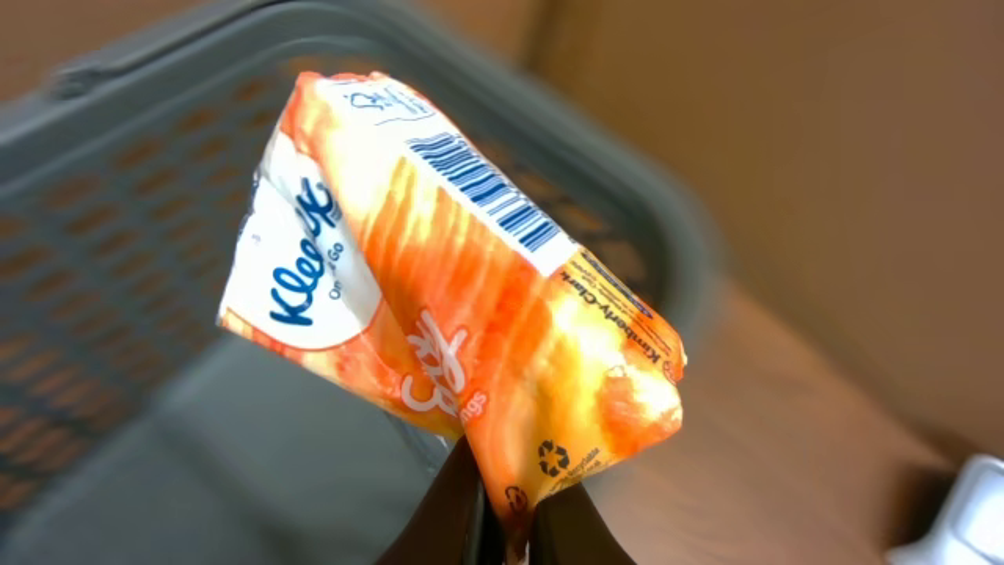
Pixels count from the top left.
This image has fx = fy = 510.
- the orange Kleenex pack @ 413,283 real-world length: 0.074 metres.
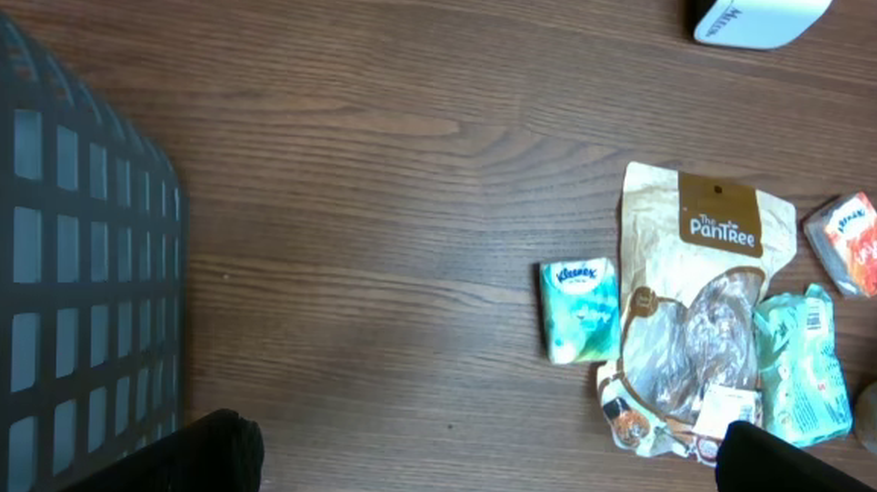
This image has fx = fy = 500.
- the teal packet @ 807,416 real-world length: 0.119 metres.
